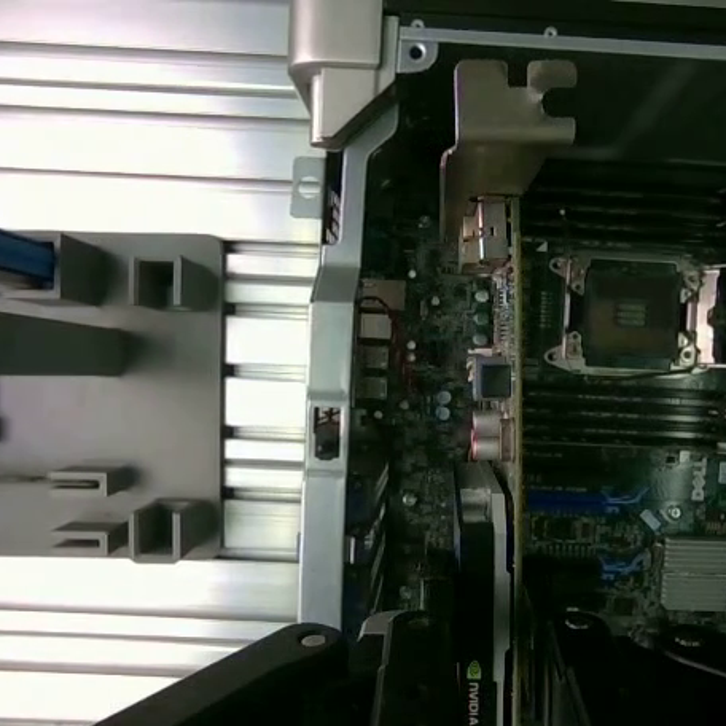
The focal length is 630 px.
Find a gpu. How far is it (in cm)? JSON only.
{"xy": [483, 527], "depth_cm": 14.3}
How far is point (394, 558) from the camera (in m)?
0.389
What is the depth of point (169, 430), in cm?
39.9
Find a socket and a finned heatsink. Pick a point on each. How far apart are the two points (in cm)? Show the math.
Socket: at (626, 311), depth ≈ 38.3 cm
Finned heatsink: at (694, 569), depth ≈ 38.6 cm
Offset across the image ≈ 16.5 cm
Depth offset = 38.6 − 38.3 = 0.3 cm
Straight-line distance = √(offset across the image² + depth offset²) = √(16.5² + 0.3²) = 16.5 cm
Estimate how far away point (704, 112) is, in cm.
30.7
